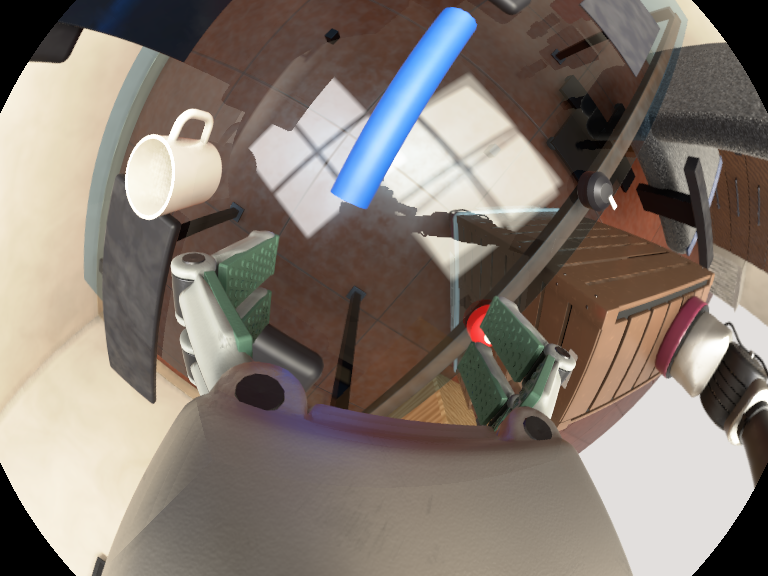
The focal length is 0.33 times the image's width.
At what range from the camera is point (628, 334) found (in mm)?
249

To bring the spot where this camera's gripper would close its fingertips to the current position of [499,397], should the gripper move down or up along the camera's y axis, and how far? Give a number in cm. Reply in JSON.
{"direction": "down", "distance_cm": 3.8}

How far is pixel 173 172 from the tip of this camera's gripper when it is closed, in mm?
231

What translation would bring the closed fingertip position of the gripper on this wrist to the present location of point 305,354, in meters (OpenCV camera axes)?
(-0.105, 0.080, 0.201)

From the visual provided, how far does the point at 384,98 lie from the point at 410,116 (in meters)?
0.032

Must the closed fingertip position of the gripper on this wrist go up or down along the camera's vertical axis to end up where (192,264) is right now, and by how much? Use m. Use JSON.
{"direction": "up", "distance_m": 0.018}

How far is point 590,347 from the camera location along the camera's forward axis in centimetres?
26.2

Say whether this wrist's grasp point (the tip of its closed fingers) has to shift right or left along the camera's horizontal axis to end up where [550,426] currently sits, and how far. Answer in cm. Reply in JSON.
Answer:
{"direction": "right", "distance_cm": 4.1}

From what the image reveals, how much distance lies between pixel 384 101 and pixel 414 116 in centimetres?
3.3

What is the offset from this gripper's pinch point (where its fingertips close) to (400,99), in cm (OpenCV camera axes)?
(1.8, -19.0, 6.5)

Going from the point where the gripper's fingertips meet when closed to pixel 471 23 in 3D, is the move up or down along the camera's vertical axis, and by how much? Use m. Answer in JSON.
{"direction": "up", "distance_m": 0.294}

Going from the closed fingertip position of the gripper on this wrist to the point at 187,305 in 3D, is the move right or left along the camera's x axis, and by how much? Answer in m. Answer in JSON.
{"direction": "left", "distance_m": 0.051}

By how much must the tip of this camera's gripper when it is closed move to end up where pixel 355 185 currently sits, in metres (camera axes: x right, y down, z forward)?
(-0.025, -0.110, 0.101)

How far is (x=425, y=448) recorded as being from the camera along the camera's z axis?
3.3 cm

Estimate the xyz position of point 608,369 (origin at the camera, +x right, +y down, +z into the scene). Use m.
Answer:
(0.366, 0.133, 0.285)

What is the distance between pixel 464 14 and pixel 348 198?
0.251m

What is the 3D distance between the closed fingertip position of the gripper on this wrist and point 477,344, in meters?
0.059

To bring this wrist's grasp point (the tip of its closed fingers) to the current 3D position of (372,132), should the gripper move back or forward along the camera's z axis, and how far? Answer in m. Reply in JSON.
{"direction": "forward", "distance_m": 0.081}

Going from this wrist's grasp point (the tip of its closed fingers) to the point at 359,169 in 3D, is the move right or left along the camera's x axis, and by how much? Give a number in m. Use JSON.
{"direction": "left", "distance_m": 0.021}

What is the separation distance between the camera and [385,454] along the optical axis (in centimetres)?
3.0
